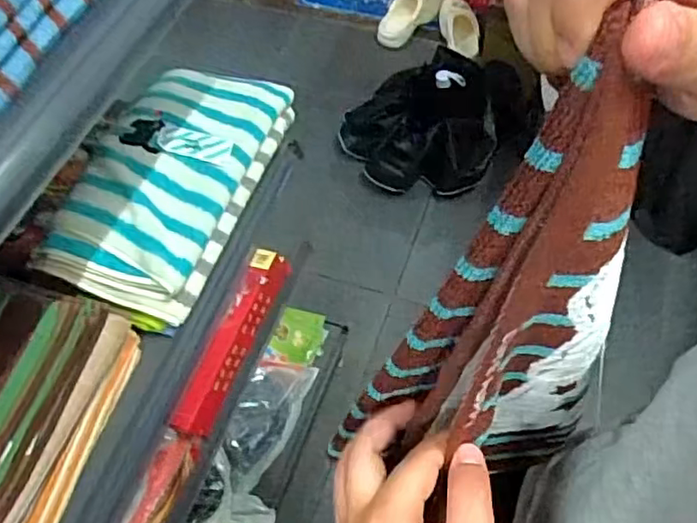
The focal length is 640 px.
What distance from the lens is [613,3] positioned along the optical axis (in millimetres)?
184

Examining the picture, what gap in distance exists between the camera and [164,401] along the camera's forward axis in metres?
0.77

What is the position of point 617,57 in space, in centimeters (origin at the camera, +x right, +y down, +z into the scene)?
(7.9, -6.0, 18.9)

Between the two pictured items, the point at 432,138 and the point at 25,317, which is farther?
the point at 432,138

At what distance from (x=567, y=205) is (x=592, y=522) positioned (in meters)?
0.18

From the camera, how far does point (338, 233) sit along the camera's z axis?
1.60m

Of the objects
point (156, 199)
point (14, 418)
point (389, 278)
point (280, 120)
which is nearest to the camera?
point (14, 418)

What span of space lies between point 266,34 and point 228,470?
1.44 m

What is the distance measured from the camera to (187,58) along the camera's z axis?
1877mm

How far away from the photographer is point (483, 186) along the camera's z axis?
5.429 ft

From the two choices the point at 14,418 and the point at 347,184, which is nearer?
the point at 14,418

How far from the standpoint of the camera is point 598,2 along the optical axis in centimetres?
18.3

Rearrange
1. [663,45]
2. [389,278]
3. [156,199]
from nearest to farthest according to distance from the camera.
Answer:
[663,45] < [156,199] < [389,278]

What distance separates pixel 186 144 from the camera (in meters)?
0.77

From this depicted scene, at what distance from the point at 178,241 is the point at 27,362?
199 millimetres

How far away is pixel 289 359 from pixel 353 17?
4.689 feet

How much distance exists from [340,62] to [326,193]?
24.70 inches

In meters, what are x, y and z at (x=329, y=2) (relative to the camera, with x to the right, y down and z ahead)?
(-0.068, -0.898, 2.234)

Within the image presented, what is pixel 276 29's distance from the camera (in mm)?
2066

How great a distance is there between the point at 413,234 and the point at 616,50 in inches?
56.19

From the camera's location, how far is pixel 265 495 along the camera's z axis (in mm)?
1066

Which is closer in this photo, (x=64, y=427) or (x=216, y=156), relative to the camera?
(x=64, y=427)

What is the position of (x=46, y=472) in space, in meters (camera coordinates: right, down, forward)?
(-0.278, 0.195, 0.575)
